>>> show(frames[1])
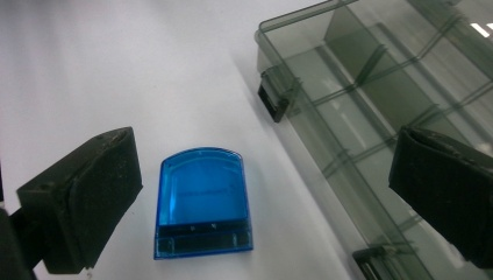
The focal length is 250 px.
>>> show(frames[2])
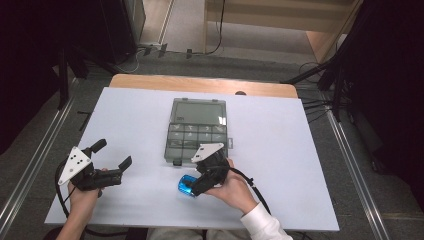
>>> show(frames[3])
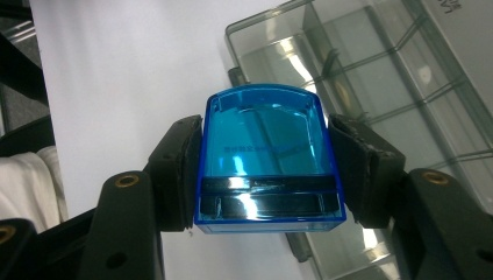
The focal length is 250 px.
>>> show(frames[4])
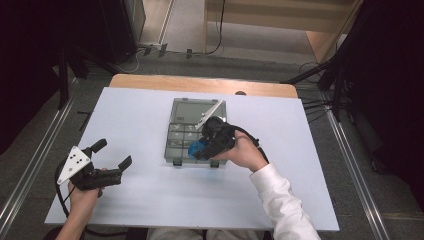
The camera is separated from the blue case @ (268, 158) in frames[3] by nine centimetres.
